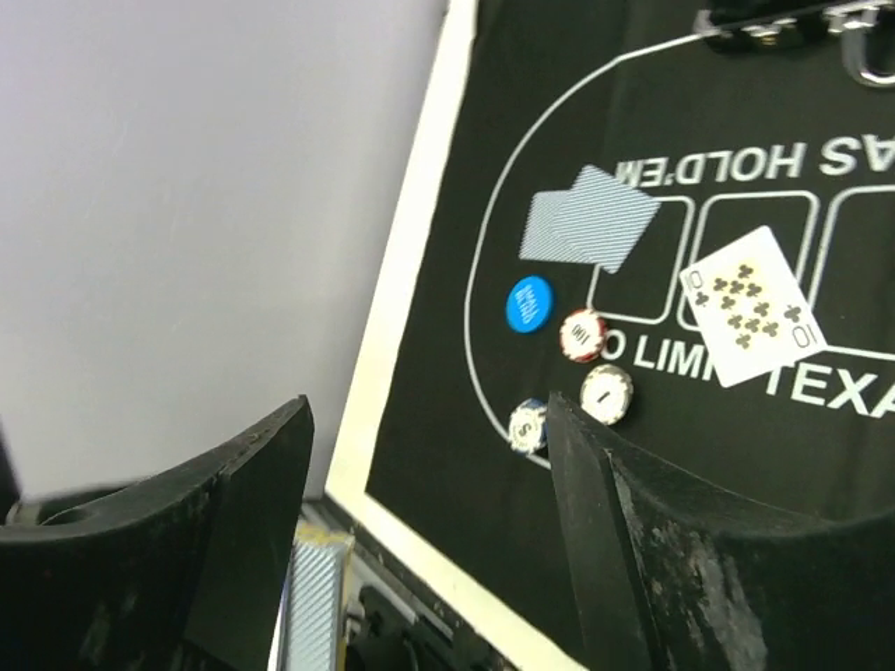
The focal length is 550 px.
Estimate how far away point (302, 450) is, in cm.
14.1
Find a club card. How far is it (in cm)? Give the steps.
Location: (757, 322)
Endpoints: (719, 250), (776, 368)
Apparent span = √((776 − 719)² + (368 − 250)²) = 131 px
Actual span ≈ 8.6 cm
Distance from the camera = focal length × actual span / apparent span = 550 × 8.6 / 131 = 36.1 cm
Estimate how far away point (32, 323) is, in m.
0.537
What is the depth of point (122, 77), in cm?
54.4
